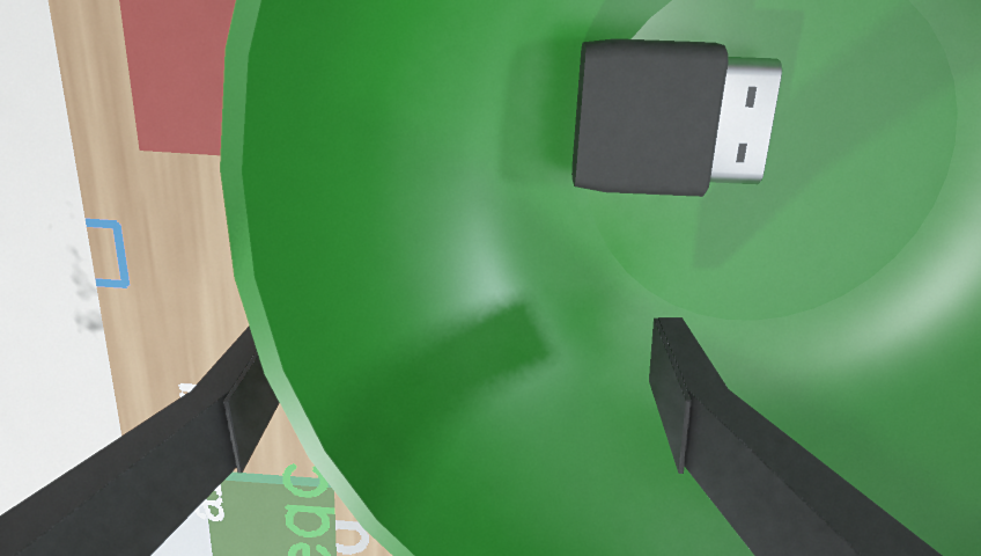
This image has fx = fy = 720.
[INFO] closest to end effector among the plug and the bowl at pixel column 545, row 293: The bowl.
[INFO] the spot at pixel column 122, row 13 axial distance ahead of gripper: 1 inch.
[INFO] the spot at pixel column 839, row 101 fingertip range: 3 inches.
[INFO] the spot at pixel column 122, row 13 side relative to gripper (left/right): Left.
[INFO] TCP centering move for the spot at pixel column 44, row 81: Left 4 inches and up 2 inches.
